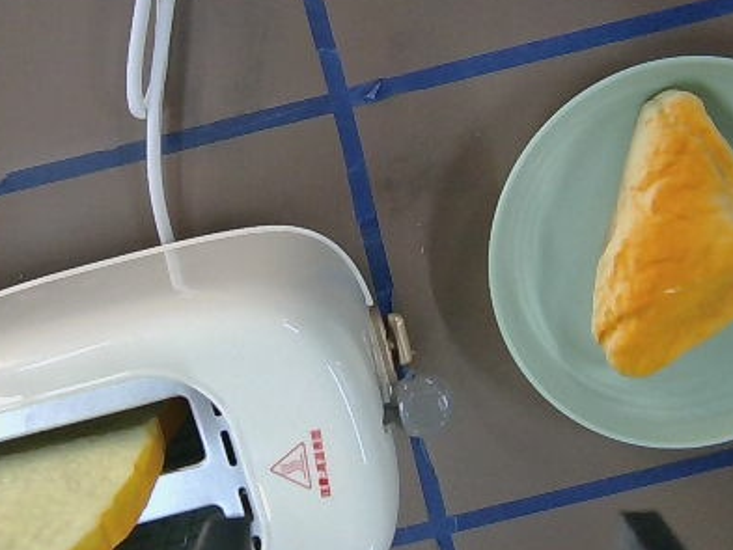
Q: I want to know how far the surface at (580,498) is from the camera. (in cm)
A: 48.4 cm
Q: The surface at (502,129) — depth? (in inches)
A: 17.4 in
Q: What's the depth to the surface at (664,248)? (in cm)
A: 40.9 cm
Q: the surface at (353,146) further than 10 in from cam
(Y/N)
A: Y
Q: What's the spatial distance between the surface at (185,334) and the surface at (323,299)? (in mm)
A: 58 mm
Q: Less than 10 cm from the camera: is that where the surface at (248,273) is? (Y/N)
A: N
